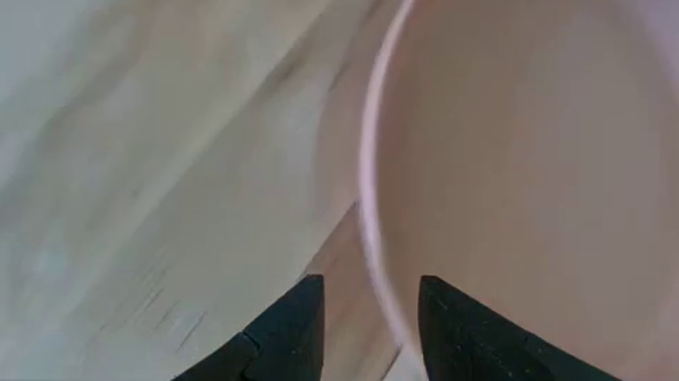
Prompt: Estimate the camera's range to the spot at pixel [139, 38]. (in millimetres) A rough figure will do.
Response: Approx. 119 mm.

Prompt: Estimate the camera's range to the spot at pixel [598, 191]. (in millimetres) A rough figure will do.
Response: Approx. 181 mm.

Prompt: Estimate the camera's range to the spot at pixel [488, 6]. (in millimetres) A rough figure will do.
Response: Approx. 160 mm.

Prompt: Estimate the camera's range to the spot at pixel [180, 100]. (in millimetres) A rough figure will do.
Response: Approx. 122 mm.

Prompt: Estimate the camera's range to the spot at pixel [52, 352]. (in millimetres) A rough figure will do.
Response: Approx. 107 mm.

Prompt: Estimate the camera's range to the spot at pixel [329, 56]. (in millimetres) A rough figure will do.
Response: Approx. 140 mm.

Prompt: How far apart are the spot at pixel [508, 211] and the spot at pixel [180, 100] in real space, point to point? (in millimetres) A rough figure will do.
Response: Approx. 115 mm.

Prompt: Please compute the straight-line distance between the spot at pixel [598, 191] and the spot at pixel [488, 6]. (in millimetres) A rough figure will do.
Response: Approx. 85 mm.

